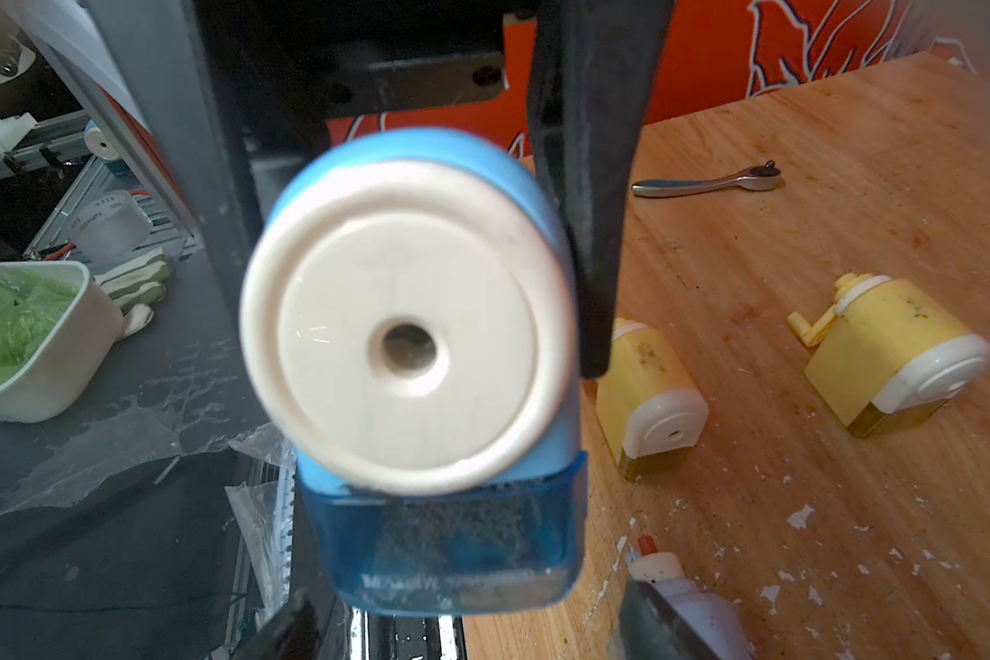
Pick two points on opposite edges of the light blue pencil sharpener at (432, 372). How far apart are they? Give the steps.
Physical size ≈ 4.6 cm
Edge pixels: (253, 384), (577, 363)
Size in the image = √((577 − 253)² + (384 − 363)²) = 325 px
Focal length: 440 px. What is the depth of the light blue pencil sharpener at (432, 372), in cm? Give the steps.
Depth = focal length × physical size / size in the image = 440 × 4.6 / 325 = 6.2 cm
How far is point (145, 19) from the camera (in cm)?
6.6
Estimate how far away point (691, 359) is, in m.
0.371
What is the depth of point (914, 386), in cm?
26.1
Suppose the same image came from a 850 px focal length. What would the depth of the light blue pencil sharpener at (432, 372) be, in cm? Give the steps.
Depth = focal length × physical size / size in the image = 850 × 4.6 / 325 = 12.0 cm
